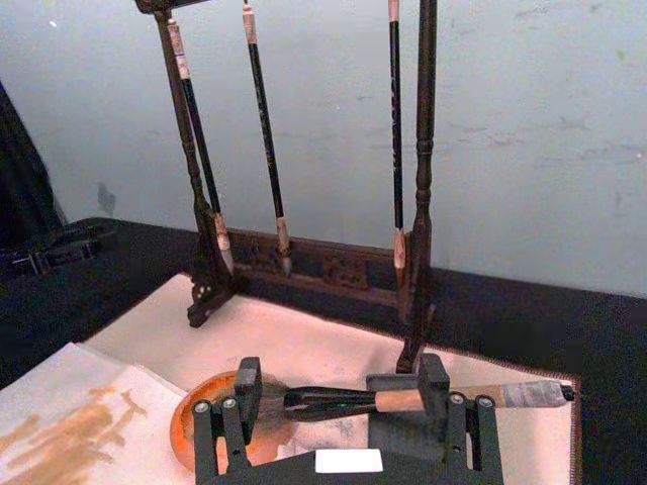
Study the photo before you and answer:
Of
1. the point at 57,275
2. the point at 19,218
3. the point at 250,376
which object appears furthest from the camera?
the point at 19,218

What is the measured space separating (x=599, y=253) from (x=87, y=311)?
63.6cm

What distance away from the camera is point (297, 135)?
21.69 inches

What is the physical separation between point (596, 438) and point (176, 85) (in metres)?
0.466

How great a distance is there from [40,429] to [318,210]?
406 millimetres

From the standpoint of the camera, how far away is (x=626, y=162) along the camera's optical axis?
0.385 metres

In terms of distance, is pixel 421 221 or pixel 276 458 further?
pixel 421 221

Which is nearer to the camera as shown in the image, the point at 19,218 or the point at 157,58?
the point at 157,58

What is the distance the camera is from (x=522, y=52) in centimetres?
38.4

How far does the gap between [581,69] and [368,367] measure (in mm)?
345

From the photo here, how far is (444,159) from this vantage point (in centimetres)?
46.9

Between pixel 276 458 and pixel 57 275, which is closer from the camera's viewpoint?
pixel 276 458

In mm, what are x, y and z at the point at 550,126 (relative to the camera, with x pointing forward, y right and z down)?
(402, 233, -118)

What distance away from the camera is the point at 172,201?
0.747 meters

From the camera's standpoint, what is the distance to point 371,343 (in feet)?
1.356

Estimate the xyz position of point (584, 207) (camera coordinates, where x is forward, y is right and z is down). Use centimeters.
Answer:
(42.0, 28.1, -3.8)

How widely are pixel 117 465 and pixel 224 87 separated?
0.477m

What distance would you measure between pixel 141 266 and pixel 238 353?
0.997 feet

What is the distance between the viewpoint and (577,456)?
10.99 inches

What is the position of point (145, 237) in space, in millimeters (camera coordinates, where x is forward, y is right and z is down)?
(742, -329, -9)

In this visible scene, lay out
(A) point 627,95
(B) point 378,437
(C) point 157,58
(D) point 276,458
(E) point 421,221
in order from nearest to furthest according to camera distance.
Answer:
(B) point 378,437 < (D) point 276,458 < (E) point 421,221 < (A) point 627,95 < (C) point 157,58

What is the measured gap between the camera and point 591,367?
0.352 m

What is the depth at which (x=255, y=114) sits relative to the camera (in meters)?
0.568
